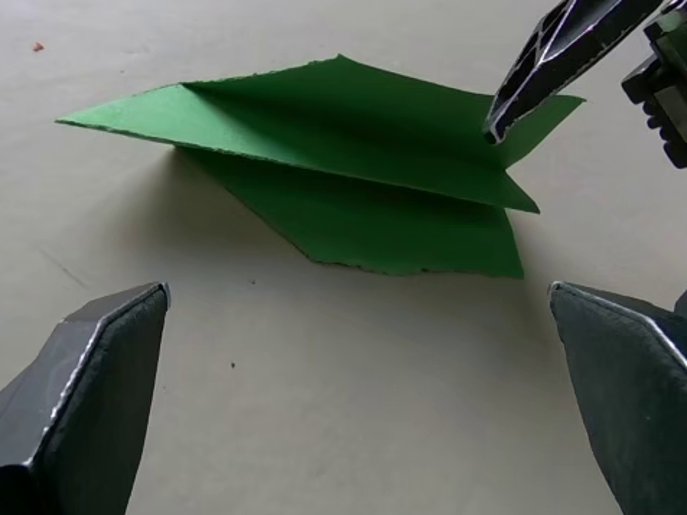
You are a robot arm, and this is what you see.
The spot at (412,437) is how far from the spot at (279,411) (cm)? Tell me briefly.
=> distance from the spot at (279,411) to the spot at (412,437) is roughly 3.7 centimeters
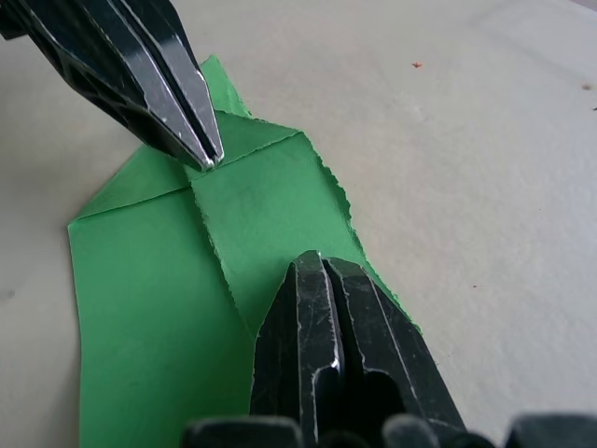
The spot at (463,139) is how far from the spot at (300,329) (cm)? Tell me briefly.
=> distance from the spot at (300,329) to the spot at (463,139) is roughly 11.3 centimeters
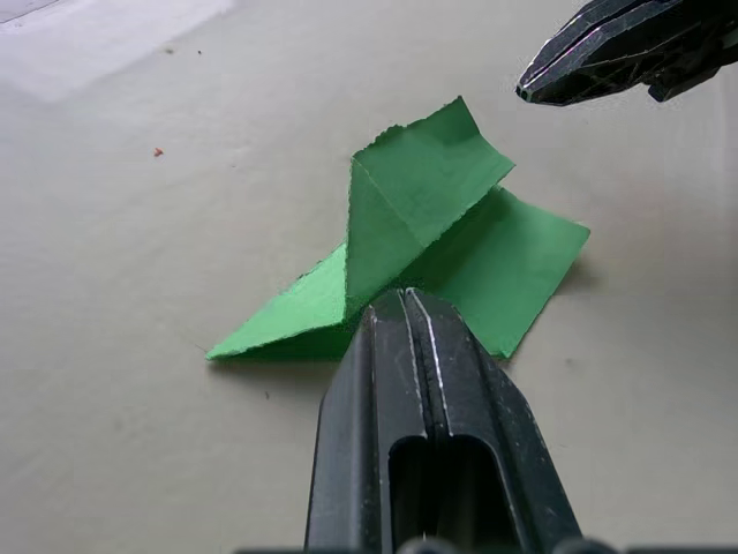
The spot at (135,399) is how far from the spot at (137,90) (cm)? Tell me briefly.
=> distance from the spot at (137,90) to the spot at (135,399) is roughly 14.2 centimeters
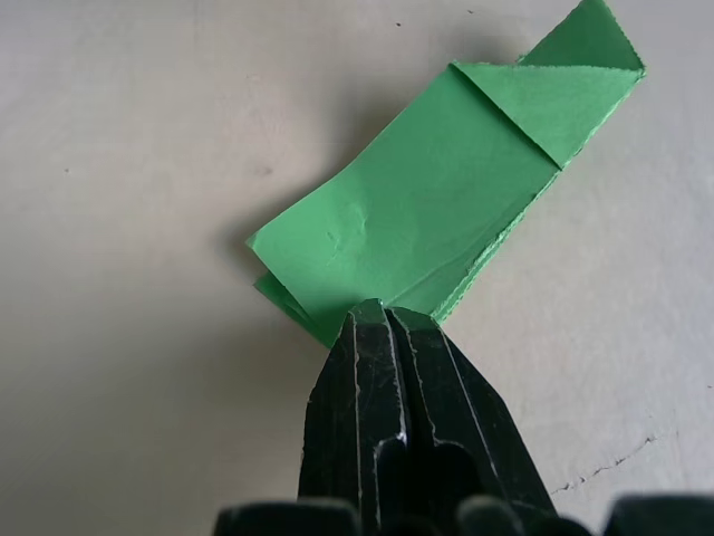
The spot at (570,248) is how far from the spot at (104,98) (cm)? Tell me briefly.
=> distance from the spot at (104,98) to the spot at (570,248) is roughly 13.9 centimeters
